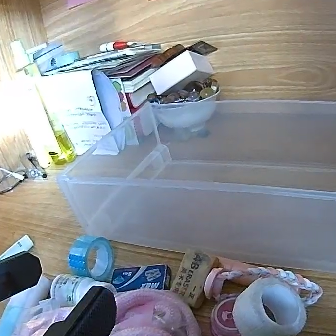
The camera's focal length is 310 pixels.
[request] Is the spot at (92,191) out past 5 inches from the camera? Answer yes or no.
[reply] Yes.
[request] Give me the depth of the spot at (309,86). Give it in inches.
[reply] About 16 inches.
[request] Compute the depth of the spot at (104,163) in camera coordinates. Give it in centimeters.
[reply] About 30 centimeters.
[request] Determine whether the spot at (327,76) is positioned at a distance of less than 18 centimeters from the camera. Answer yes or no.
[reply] No.
